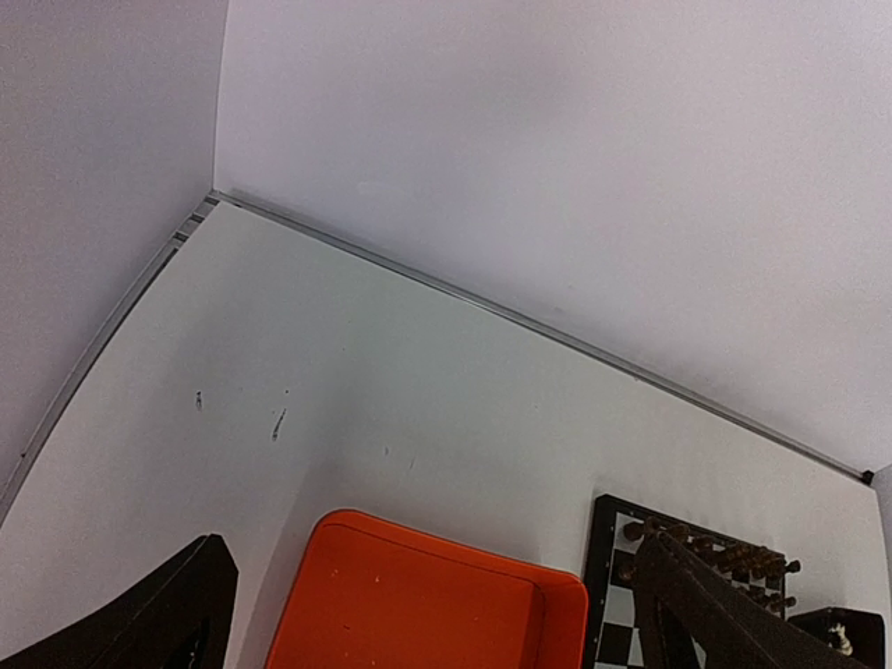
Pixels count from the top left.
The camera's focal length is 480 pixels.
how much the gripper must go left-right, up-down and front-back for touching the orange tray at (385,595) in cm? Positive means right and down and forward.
[-3.2, +19.7, +11.8]
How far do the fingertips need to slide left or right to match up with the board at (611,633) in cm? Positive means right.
+13.8
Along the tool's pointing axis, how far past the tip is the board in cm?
10.7
